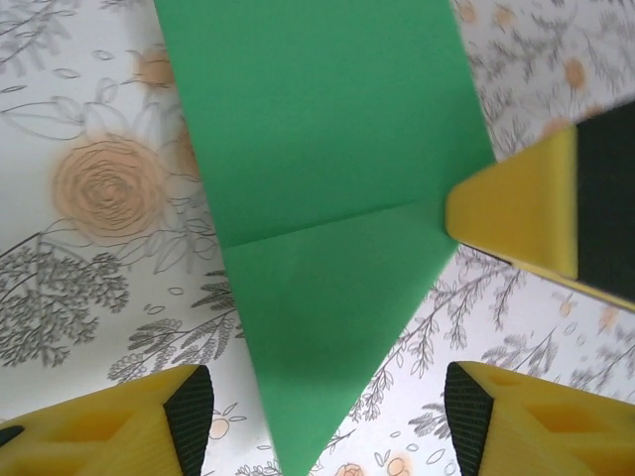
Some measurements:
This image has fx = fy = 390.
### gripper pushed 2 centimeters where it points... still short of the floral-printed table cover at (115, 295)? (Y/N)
Y

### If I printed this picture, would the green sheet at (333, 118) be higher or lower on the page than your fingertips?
higher

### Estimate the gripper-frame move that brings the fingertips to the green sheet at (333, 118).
right by 0.2 centimeters, up by 5.1 centimeters and forward by 6.6 centimeters

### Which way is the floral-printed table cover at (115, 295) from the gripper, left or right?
left

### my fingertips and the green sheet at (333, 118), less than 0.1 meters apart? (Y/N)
Y

